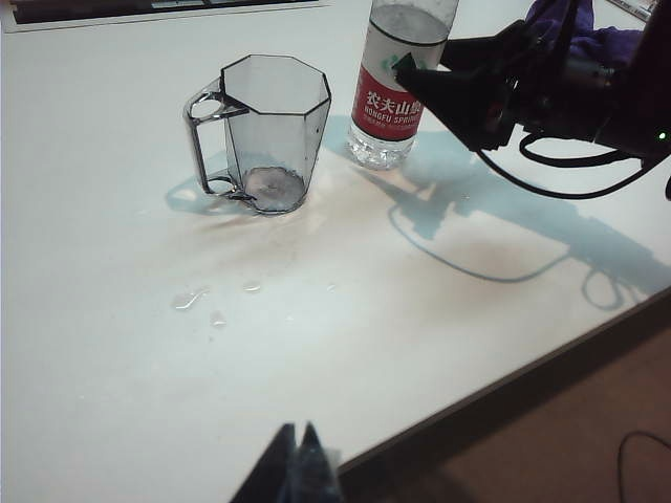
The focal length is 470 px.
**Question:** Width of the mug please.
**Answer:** ~3.9 inches

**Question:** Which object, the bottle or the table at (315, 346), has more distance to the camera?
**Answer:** the bottle

